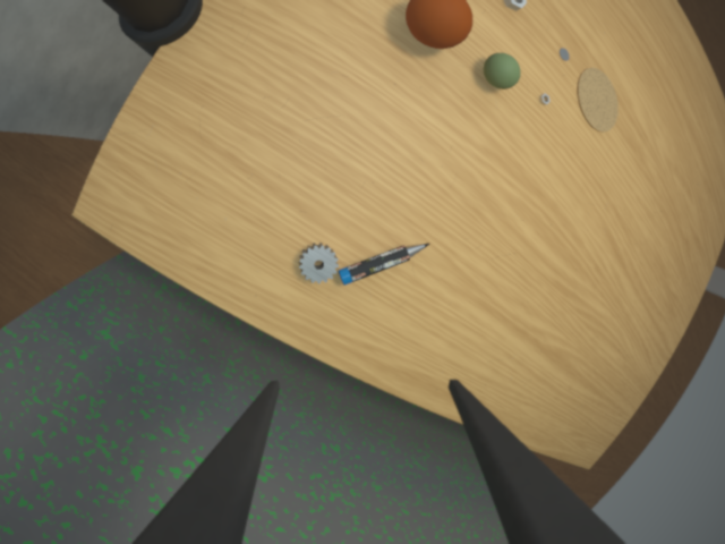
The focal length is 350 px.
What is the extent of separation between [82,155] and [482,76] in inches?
55.60

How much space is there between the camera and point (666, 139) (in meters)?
0.432

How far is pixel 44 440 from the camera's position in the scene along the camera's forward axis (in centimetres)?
18.3

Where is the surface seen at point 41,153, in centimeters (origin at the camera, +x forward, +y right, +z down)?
(93.9, -130.8, -49.3)

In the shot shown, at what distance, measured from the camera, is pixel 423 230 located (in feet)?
1.237

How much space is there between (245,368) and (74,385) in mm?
282

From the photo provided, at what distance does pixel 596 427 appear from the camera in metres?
0.593

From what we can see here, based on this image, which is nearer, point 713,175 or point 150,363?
point 150,363

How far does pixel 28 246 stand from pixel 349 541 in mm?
1655

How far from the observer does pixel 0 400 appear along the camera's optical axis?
0.559 feet

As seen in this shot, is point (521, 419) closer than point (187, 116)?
No

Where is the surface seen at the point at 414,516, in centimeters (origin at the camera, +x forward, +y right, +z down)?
(41.0, 7.8, 34.6)

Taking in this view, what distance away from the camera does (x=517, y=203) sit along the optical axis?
394mm

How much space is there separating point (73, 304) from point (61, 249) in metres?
1.138

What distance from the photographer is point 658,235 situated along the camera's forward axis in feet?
1.575

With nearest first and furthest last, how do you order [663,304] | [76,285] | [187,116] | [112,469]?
[112,469] → [187,116] → [76,285] → [663,304]

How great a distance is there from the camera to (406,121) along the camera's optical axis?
0.340 meters
